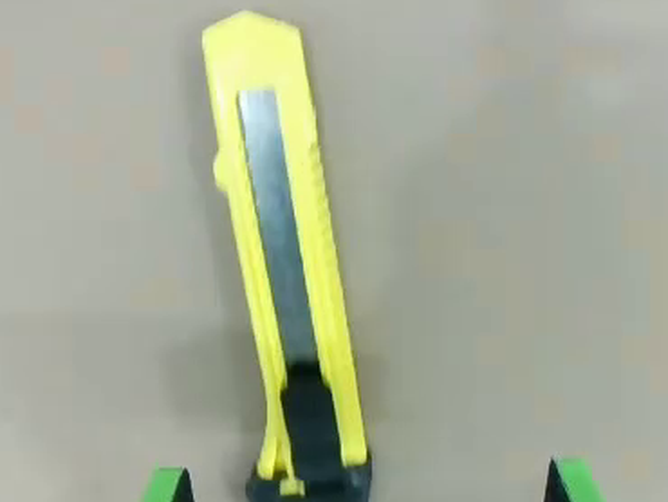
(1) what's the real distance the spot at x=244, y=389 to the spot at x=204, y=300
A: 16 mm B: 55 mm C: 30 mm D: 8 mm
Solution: C: 30 mm
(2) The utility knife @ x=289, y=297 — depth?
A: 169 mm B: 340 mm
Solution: A: 169 mm
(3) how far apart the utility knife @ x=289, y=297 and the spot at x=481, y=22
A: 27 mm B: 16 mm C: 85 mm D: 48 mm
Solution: C: 85 mm
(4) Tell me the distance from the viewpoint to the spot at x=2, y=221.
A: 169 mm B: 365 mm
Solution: A: 169 mm
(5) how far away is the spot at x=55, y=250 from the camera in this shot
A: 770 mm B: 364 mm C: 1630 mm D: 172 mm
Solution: D: 172 mm
